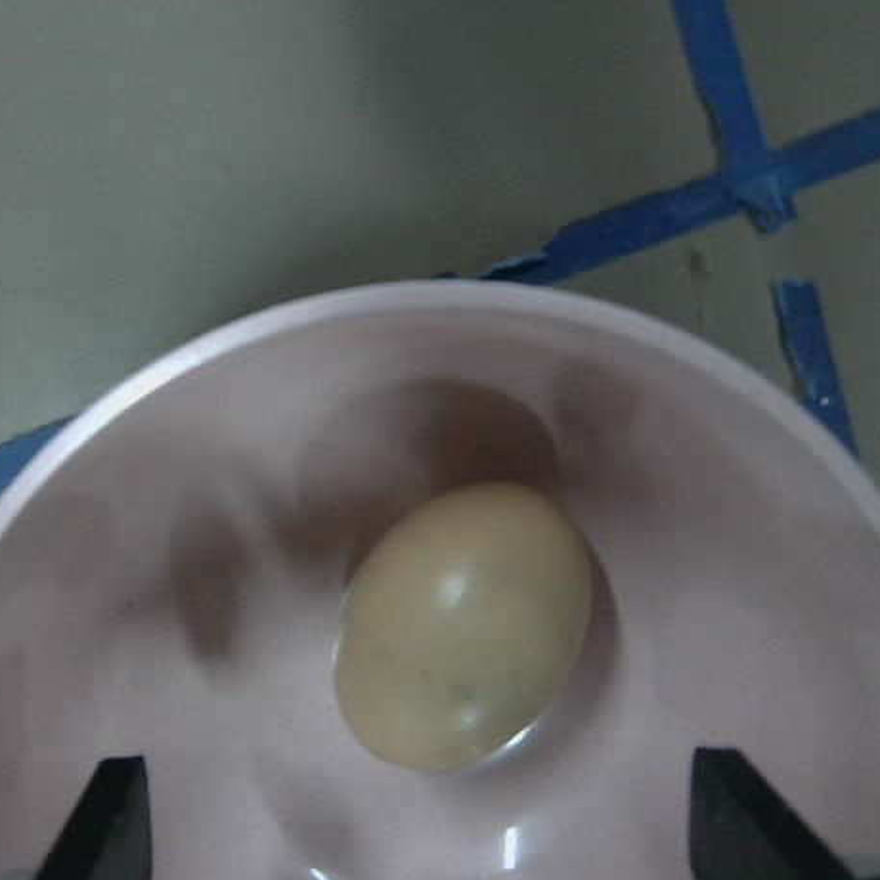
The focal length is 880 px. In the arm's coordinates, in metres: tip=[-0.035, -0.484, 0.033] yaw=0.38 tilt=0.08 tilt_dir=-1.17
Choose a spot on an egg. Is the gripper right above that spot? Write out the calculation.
Egg: pixel (467, 603)
Spot straight below the gripper: (411, 770)
Gap right in the image ~ 0.010 m
Gap up in the image ~ 0.034 m
Image right, in the arm's axes = (cos(yaw), sin(yaw)) = (cos(0.38), sin(0.38)) = (0.929, 0.371)
Image up, in the arm's axes = (-sin(yaw), cos(yaw)) = (-0.371, 0.929)
Move = gap right * image right + gap up * image up = 0.010 * (0.929, 0.371) + 0.034 * (-0.371, 0.929) = (-0.003, 0.035) m
Target = tip + move = (-0.035, -0.484) + (-0.003, 0.035) = (-0.038, -0.449) m
Distance to move = sqrt((-0.003)**2 + 0.035**2) = 0.035 m
Lined up (within 0.02 m)? 0.035 >= 0.02, so no
